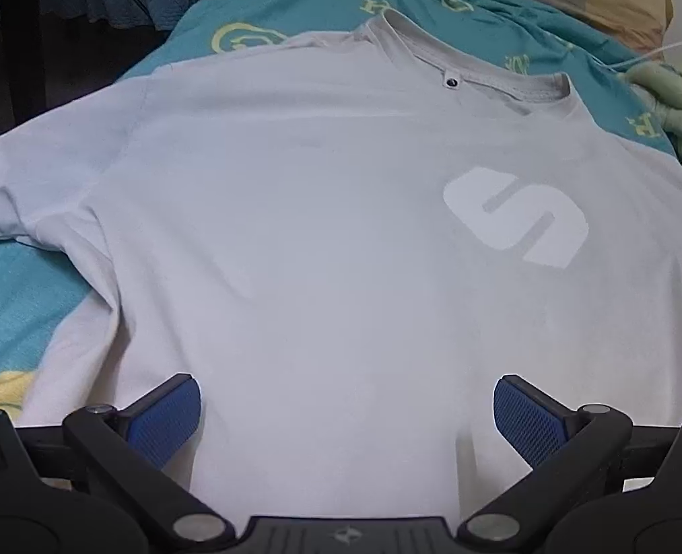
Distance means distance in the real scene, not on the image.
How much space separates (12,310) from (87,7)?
2.779 feet

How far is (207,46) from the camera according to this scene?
321 millimetres

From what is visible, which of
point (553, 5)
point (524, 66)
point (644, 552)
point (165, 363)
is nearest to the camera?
point (644, 552)

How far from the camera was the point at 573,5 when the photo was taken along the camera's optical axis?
0.711m

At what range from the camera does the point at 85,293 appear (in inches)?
6.63

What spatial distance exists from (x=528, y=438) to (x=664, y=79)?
0.719 m

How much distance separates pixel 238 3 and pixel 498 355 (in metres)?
0.369

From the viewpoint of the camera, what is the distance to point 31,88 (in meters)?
0.611

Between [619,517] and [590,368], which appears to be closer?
[619,517]

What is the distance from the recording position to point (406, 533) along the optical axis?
0.197 feet

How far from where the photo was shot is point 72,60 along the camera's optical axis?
976mm

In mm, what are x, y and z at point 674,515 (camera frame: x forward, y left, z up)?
(54, -48, -35)

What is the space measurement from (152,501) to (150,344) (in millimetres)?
100

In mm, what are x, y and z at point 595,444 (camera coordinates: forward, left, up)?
(80, -46, -31)

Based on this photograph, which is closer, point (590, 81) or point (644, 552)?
point (644, 552)

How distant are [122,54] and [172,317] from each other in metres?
1.114

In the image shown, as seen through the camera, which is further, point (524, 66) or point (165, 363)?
point (524, 66)

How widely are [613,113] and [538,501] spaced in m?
0.485

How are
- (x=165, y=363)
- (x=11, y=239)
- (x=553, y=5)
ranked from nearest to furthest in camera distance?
(x=165, y=363), (x=11, y=239), (x=553, y=5)

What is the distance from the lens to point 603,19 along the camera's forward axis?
2.379 ft

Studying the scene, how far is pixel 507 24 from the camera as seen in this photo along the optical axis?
1.732 ft

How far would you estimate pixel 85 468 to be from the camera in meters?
0.077

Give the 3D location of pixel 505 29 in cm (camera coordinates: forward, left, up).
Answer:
(51.2, -19.1, 28.7)
